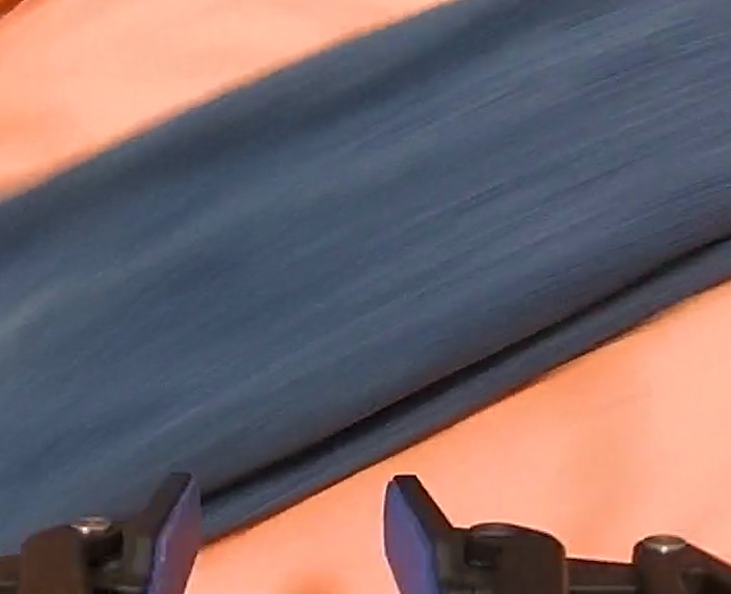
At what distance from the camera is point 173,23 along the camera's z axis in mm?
495

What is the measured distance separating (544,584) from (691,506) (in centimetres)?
11.5

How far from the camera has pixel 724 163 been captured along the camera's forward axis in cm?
22.3

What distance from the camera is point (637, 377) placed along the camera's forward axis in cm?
21.1

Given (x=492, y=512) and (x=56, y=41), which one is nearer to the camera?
(x=492, y=512)

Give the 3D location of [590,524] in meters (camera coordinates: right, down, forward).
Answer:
(0.057, 0.057, 0.183)

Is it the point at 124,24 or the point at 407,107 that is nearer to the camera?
the point at 407,107

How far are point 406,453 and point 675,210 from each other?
0.108 meters

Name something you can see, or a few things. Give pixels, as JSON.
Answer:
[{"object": "pants", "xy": [304, 232]}]

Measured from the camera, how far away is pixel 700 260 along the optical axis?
0.218 metres

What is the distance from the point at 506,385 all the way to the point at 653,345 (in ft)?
0.152

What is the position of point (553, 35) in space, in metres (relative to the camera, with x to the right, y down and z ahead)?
(0.078, -0.106, 0.297)

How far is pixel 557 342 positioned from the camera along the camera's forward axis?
0.219m

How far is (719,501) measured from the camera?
17.7 cm

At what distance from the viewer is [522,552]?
0.300ft

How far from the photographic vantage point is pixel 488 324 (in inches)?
8.58

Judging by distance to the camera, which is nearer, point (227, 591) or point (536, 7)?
point (227, 591)

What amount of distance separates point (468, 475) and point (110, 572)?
0.131 m
